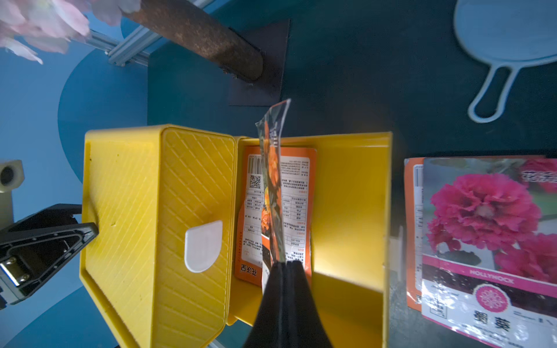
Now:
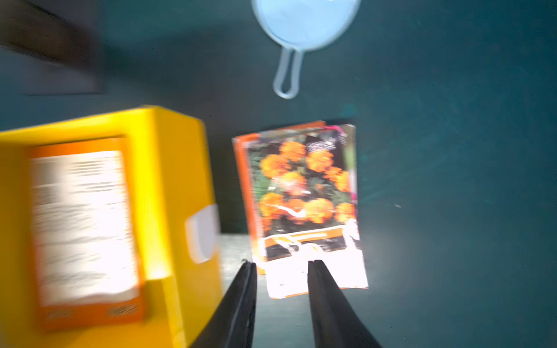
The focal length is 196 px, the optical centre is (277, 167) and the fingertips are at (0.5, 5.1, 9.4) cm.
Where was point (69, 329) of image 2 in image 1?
[250, 282]
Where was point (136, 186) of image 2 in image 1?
[319, 190]
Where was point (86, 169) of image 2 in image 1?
[284, 168]
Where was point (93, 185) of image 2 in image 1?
[287, 182]
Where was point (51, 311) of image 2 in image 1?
[245, 265]
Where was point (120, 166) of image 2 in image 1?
[306, 170]
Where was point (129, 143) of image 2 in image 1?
[317, 153]
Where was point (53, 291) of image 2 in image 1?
[249, 251]
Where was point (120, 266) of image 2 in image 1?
[295, 251]
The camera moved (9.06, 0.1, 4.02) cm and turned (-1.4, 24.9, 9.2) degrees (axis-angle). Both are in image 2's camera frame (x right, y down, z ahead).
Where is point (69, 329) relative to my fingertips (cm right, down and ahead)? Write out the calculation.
Match in image 1: (250, 282)
Lens distortion: small
Corrected for the turn = (250, 282) rotated by (1.4, -24.9, -9.2) degrees = (176, 303)
Shift in x = 176 − 69 = 107 px
Pixels from centre = 176 − 277 = -101 px
Depth = (focal length × move right − pixels from centre × move ahead) ÷ shift = (196 × 9.06 − (-101) × 4.02) ÷ 107 = (1775.76 − (-406.02)) ÷ 107 = 2181.78 ÷ 107 = 20.4 cm
Right of the camera ≈ -21.8 cm
Down from the camera ≈ 15.8 cm
From the fingertips = (right, down, depth) − fingertips = (-21.8, 15.8, 20.4) − (0.5, 5.1, 9.4) = (-22.3, 10.7, 11.0) cm
Would closing now pinch that exact spot? no
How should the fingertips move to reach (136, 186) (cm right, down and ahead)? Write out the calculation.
Match in image 1: (319, 190)
Lens distortion: small
Corrected for the turn = (319, 190) rotated by (1.4, -24.9, -9.2) degrees = (236, 185)
Shift in x = 236 − 136 = 100 px
Pixels from centre = 236 − 277 = -41 px
Depth = (focal length × move right − pixels from centre × move ahead) ÷ shift = (196 × 9.06 − (-41) × 4.02) ÷ 100 = (1775.76 − (-164.82)) ÷ 100 = 1940.58 ÷ 100 = 19.4 cm
Right of the camera = (x − centre x) × depth ÷ focal length = (136 − 277) × 19.4 ÷ 196 = -14.0 cm
Down from the camera = (y − centre y) × depth ÷ focal length = (186 − 167) × 19.4 ÷ 196 = 1.9 cm
From the fingertips = (right, down, depth) − fingertips = (-14.0, 1.9, 19.4) − (0.5, 5.1, 9.4) = (-14.5, -3.2, 10.0) cm
Would closing now pinch that exact spot? no
